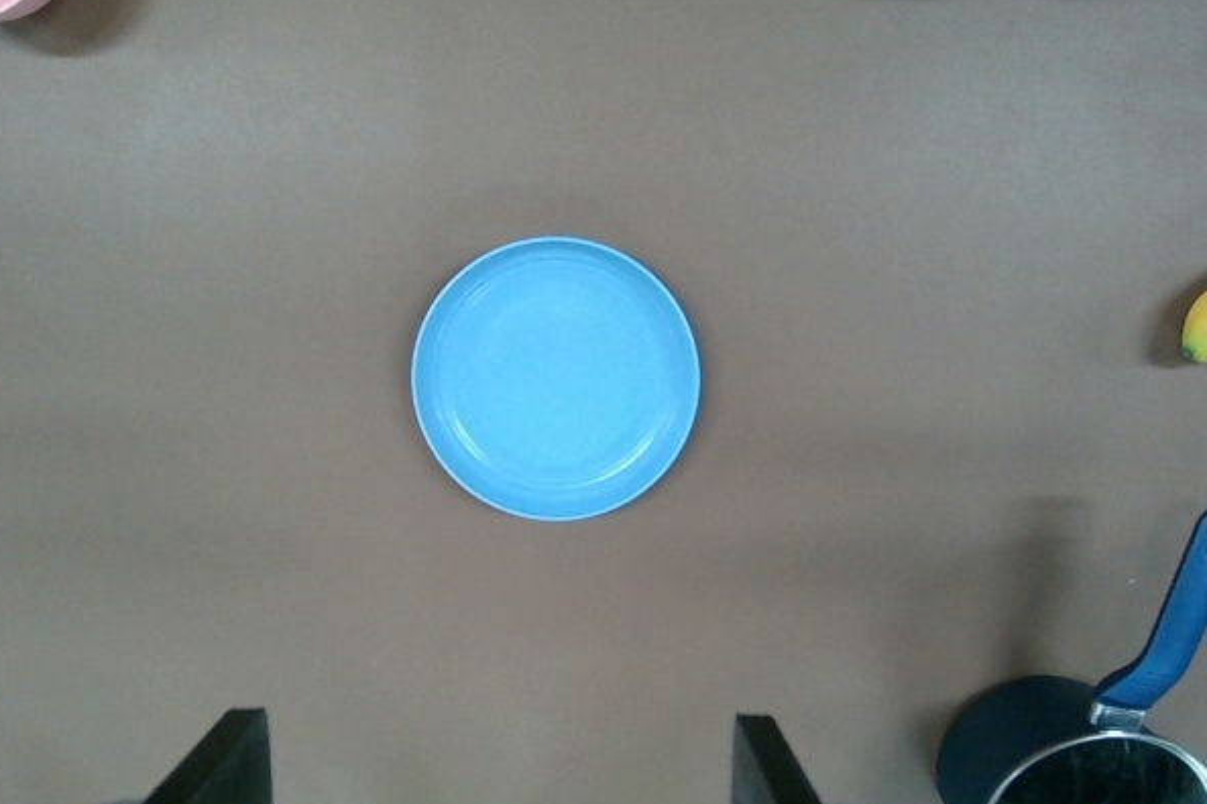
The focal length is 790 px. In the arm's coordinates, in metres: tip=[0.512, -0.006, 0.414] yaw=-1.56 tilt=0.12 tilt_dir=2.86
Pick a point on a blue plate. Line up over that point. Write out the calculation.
Blue plate: at (558, 363)
Where the gripper would land: (560, 395)
Offset right in the image: about -0.001 m
Offset up in the image: about 0.023 m
Image right, in the arm's axes = (cos(yaw), sin(yaw)) = (cos(-1.56), sin(-1.56)) = (0.011, -1.000)
Image up, in the arm's axes = (-sin(yaw), cos(yaw)) = (1.000, 0.011)
Move = offset right * image right + offset up * image up = -0.001 * (0.011, -1.000) + 0.023 * (1.000, 0.011) = (0.023, 0.001) m
Goal = tip + move = (0.512, -0.006) + (0.023, 0.001) = (0.535, -0.005) m
Distance to move = sqrt(0.023^2 + 0.001^2) = 0.023 m
Lined up before the move (within 0.02 m)? 0.023 >= 0.02, so no
